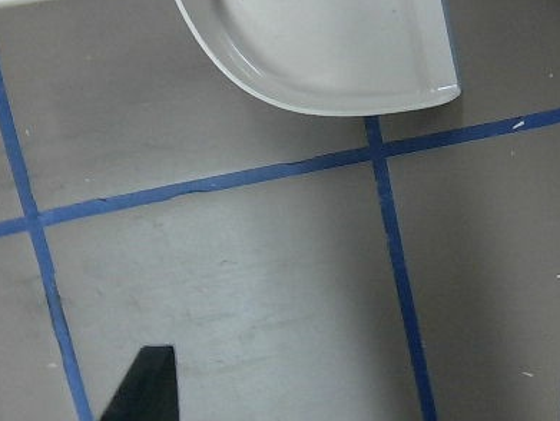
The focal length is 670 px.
distance from point <5, 161> to point <185, 2>? I need it in inches.
6.7 inches
Guess how far point <172, 3> is from the lens. I need it in inches.
17.2 inches
What distance separates point <172, 3> from point <184, 49>? I need it in inches.
1.2 inches
